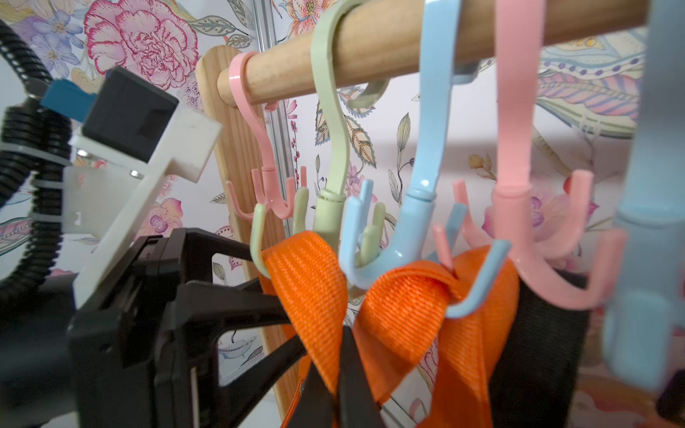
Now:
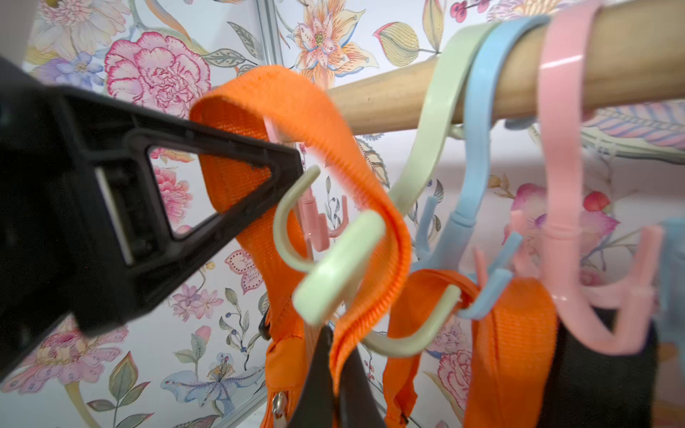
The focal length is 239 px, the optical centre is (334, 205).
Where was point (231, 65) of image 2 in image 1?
[220, 34]
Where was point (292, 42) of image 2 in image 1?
[283, 11]
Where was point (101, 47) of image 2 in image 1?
[80, 7]
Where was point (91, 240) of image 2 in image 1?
moved
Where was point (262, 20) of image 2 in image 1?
out of view
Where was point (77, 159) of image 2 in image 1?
moved
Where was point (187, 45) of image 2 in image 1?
[173, 9]
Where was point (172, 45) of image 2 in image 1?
[156, 8]
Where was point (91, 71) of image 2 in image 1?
[69, 32]
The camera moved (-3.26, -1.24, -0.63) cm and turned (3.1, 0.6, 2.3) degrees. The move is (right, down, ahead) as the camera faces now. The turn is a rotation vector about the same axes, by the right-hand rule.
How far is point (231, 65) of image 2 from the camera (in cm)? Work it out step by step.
Same point in image 1: (220, 34)
Lens distortion: small, but non-square pixels can throw off triangulation
Depth ≈ 51.8 cm
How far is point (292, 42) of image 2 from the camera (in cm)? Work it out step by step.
Same point in image 1: (283, 11)
Lens distortion: small, but non-square pixels can throw off triangulation
Depth ≈ 52.2 cm
